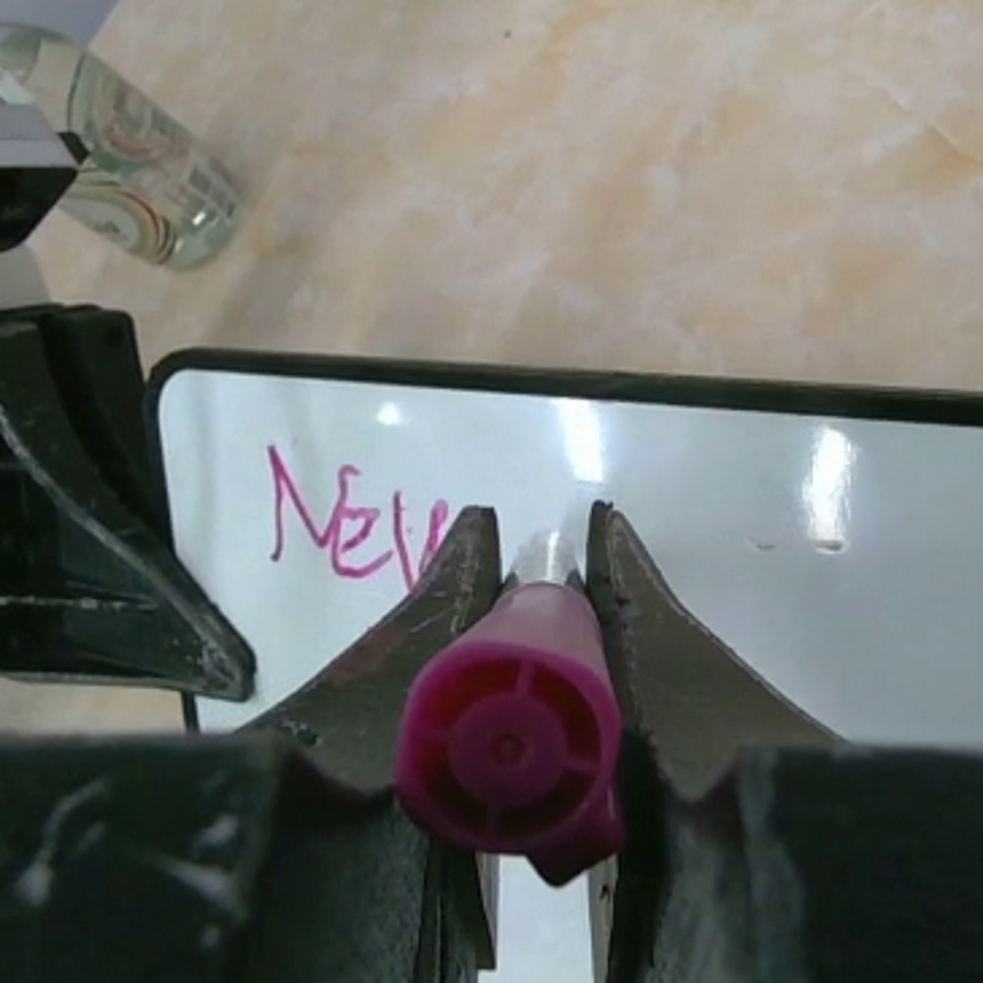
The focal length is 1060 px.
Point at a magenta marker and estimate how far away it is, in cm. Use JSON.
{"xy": [511, 727], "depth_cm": 7.2}
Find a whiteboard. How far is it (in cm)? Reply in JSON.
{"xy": [943, 573], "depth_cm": 18.9}
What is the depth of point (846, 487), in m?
0.195
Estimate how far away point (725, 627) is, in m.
0.215
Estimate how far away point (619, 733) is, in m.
0.074
